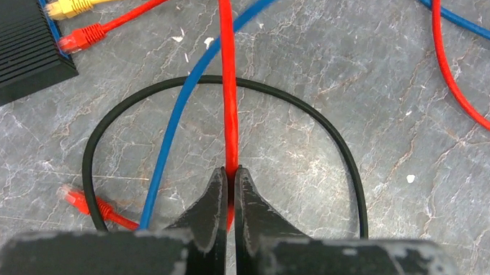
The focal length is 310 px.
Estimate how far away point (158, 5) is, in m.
0.26
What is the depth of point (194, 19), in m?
0.26
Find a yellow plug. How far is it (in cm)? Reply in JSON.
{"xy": [73, 4], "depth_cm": 24.2}
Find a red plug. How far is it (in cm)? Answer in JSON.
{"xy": [84, 37], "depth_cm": 23.8}
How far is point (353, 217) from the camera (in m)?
0.25
